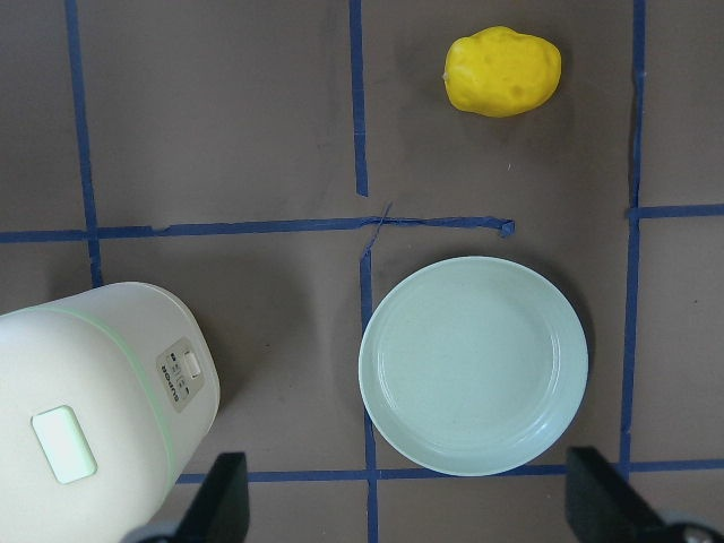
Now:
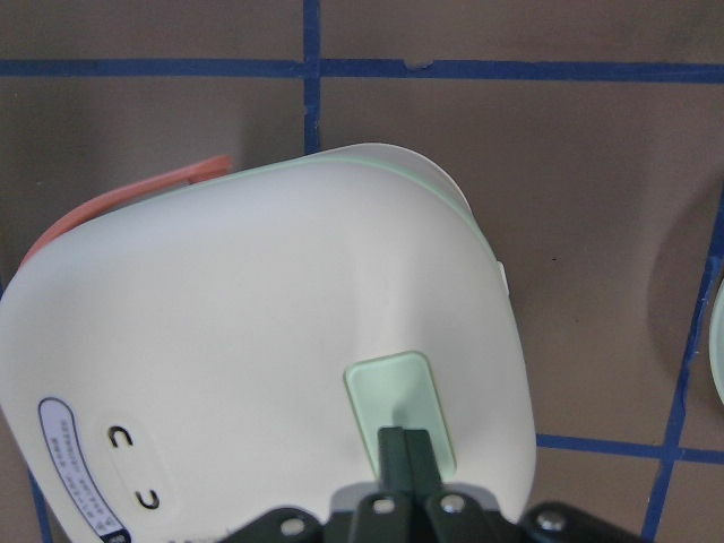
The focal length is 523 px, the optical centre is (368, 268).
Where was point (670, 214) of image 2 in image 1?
[332, 310]
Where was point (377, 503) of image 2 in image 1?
on the gripper
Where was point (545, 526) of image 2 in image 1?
on the gripper
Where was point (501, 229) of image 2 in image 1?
[230, 328]
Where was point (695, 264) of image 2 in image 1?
[355, 340]
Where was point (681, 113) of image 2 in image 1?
[325, 248]
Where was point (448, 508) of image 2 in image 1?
on the gripper
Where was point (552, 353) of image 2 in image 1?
[279, 410]
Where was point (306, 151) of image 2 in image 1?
[93, 286]
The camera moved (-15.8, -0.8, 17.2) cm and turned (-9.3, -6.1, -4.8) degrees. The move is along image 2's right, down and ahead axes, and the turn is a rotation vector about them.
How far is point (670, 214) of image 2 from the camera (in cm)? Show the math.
In image 1: (332, 310)
Lens distortion: small
With the camera's turn undone = (332, 310) rotated by (9.3, 6.1, 4.8) degrees = (388, 224)
Disparity in x = 388 - 670 = -282 px
Pixels from centre = 388 - 368 = 20 px
Depth = (focal length * move right - pixels from centre * move ahead) / disparity = (523 * (-15.8) - 20 * 17.2) / (-282) = (-8263.4 - 344) / (-282) = -8607.4 / (-282) = 30.5 cm
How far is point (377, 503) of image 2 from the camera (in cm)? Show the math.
In image 1: it moves with the camera, so can't triangulate
Depth: about 11.4 cm
